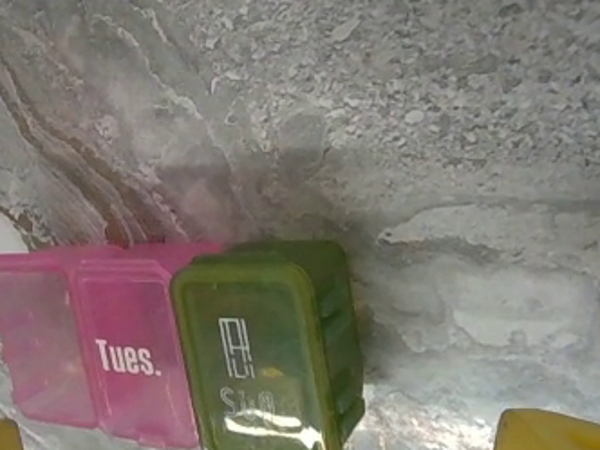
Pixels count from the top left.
I'd like the distance from the camera to the containers at pixel (196, 353).
134mm.

I'd like the distance from the camera to the spot at pixel (297, 331).
122mm.

I'd like the distance from the camera to the spot at pixel (306, 62).
135mm.

I'd like the distance from the camera to the spot at pixel (441, 291).
135mm.

I'd like the distance from the camera to the spot at pixel (121, 302).
142mm.

